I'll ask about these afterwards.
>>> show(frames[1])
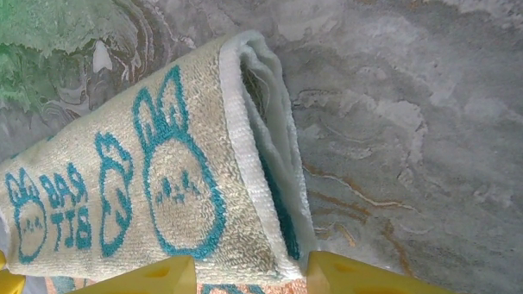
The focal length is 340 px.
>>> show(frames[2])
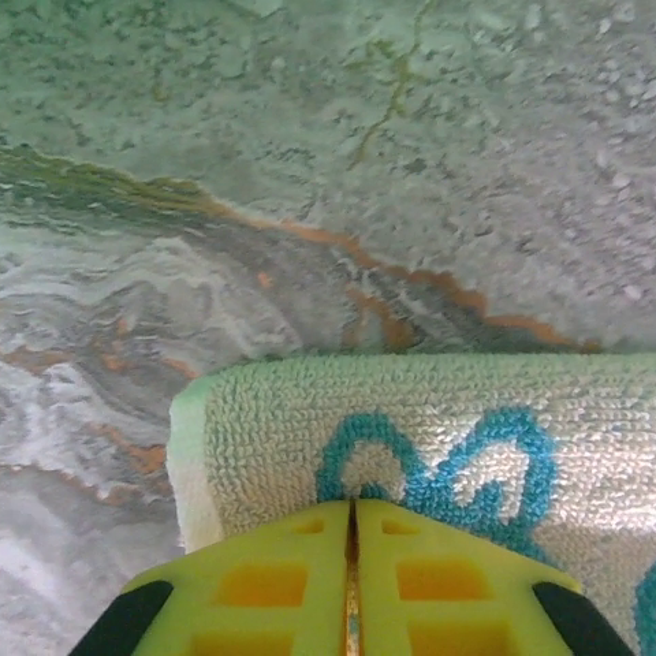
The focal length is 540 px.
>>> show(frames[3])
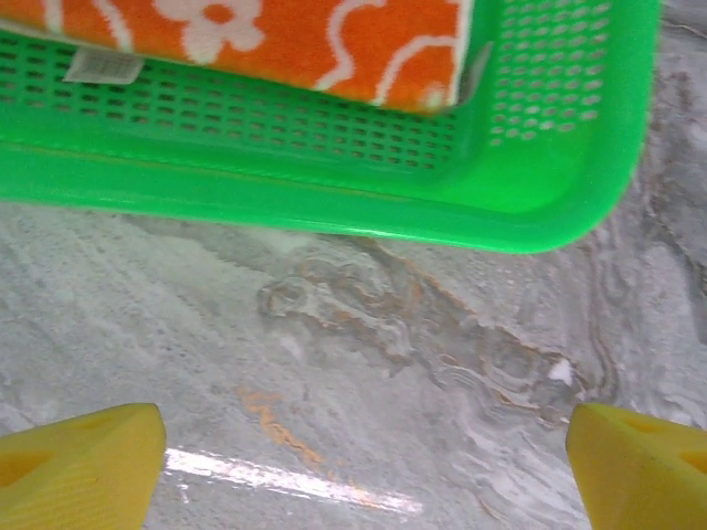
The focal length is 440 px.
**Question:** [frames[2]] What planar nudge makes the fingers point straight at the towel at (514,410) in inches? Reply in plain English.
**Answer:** Getting the TCP in line with the towel at (514,410) takes 1.0 inches to the right and 0.9 inches up.

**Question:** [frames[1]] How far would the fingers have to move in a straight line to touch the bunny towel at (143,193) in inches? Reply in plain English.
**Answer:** The distance separating the bunny towel at (143,193) from the fingertips is 2.6 inches.

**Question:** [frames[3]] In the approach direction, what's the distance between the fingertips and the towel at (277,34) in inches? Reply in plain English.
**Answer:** Counting only the direction the gripper points, the towel at (277,34) is ahead of the jaw tips by 6.6 inches.

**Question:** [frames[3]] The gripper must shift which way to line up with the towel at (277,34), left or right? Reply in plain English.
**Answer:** With the gripper as reference, the towel at (277,34) sits to the left.

